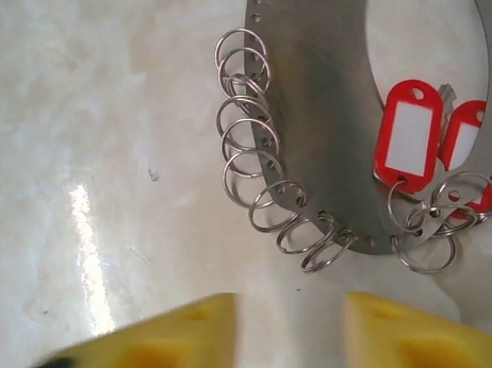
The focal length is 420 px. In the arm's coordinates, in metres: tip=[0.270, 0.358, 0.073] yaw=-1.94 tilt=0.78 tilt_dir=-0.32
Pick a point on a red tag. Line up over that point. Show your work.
Red tag: pixel (409, 137)
Where the gripper would land: (299, 307)
Gap right in the image ≈ 0.043 m
Gap up in the image ≈ 0.061 m
Image right, in the arm's axes = (cos(yaw), sin(yaw)) = (cos(-1.94), sin(-1.94)) = (-0.361, -0.933)
Image up, in the arm's axes = (-sin(yaw), cos(yaw)) = (0.933, -0.361)
Move = gap right * image right + gap up * image up = 0.043 * (-0.361, -0.933) + 0.061 * (0.933, -0.361) = (0.041, -0.062) m
Goal = tip + move = (0.270, 0.358) + (0.041, -0.062) = (0.311, 0.296) m
Distance to move = sqrt(0.041^2 + (-0.062)^2) = 0.074 m
Lined up already (within 0.02 m)? 0.074 >= 0.02, so no
